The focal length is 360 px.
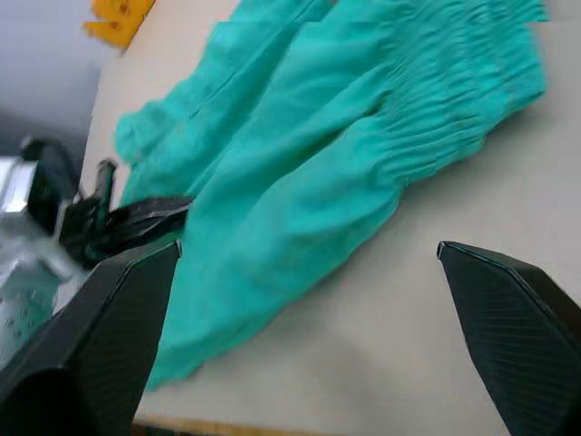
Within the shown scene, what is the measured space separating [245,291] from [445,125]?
4.04 inches

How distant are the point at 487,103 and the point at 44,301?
0.35m

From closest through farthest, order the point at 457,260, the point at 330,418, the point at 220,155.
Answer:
the point at 457,260 → the point at 330,418 → the point at 220,155

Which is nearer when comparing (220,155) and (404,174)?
(404,174)

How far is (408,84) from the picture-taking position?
119 mm

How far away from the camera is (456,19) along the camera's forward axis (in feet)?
0.37

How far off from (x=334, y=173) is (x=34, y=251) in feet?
0.77

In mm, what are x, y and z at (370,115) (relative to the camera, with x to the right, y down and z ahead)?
(29, -35, 126)

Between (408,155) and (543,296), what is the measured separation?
0.06m

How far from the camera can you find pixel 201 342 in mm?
177

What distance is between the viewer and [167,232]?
0.26 metres

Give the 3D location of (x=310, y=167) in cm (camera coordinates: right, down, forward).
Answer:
(0.8, -1.8, 13.0)

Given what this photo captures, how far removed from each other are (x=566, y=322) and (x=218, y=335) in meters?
0.14

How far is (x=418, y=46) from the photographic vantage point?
0.398 feet

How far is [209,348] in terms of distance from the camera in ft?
0.60

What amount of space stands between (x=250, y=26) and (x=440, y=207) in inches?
5.76

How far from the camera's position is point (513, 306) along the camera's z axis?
7.0 cm

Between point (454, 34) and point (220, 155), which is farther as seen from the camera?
point (220, 155)

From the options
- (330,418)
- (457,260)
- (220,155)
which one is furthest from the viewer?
(220,155)

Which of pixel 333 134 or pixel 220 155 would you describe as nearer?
pixel 333 134

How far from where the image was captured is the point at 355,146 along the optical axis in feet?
0.39

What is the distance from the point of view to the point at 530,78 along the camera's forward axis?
10.0 cm

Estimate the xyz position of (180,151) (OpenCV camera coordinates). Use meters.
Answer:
(-0.077, -0.045, 0.248)
